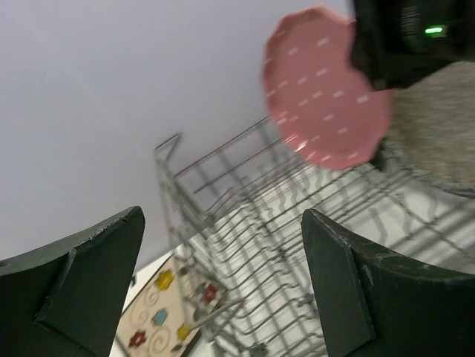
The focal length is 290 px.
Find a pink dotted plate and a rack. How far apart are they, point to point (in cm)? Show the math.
Pink dotted plate: at (329, 115), depth ≈ 37.5 cm
Rack: at (234, 204), depth ≈ 71.1 cm
Offset across the image ≈ 18.5 cm
Depth offset = 71.1 − 37.5 = 33.6 cm
Distance = √(offset across the image² + depth offset²) = √(18.5² + 33.6²) = 38.4 cm
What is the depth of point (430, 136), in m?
0.46
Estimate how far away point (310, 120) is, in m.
0.41
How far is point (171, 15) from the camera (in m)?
0.51
